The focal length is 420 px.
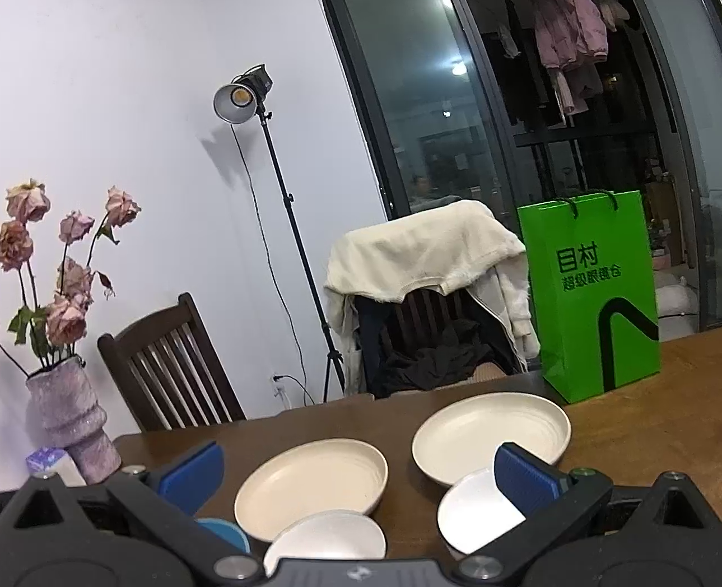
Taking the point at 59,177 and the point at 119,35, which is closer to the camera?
the point at 59,177

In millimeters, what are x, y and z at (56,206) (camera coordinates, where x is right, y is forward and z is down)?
(-768, 841, -249)

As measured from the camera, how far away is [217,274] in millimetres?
1541

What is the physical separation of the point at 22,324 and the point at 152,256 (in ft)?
2.36

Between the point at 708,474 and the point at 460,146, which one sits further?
the point at 460,146

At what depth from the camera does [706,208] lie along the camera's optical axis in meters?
1.73

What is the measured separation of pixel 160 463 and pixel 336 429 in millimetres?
358

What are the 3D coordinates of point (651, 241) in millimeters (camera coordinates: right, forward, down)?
(2626, 3108, -562)

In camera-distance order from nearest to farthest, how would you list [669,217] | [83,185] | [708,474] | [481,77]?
1. [708,474]
2. [83,185]
3. [481,77]
4. [669,217]

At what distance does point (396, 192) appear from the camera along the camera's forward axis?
197.9 cm

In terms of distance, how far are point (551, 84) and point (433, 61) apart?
138.9cm

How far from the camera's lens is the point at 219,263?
1562mm

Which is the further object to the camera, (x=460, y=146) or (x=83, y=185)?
(x=460, y=146)

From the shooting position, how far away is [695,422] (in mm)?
380

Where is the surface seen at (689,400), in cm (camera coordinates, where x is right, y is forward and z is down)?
(44.9, 42.2, 12.8)

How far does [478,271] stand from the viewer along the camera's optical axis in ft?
4.27

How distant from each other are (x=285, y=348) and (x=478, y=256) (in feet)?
3.19

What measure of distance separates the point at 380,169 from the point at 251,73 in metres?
0.76

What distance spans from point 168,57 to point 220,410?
145.8 centimetres

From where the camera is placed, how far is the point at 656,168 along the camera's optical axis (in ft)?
9.91

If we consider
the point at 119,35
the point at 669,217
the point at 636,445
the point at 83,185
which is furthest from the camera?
the point at 669,217

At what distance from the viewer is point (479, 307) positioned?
135.9cm

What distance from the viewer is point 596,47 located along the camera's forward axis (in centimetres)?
191.7
